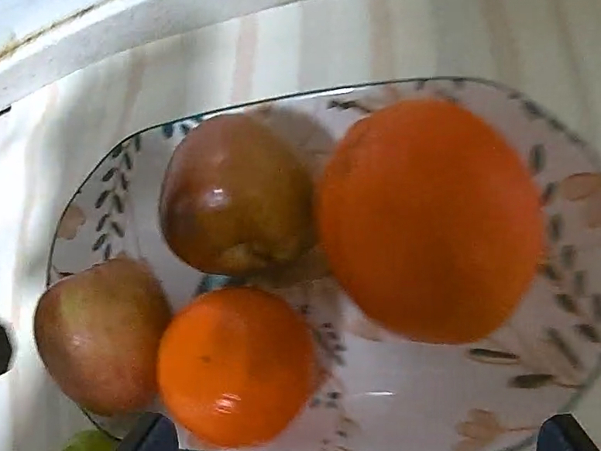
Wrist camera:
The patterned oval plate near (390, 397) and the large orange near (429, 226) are 3 in apart.
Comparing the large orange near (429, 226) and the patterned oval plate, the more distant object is the patterned oval plate.
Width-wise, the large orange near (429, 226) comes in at 3 in.
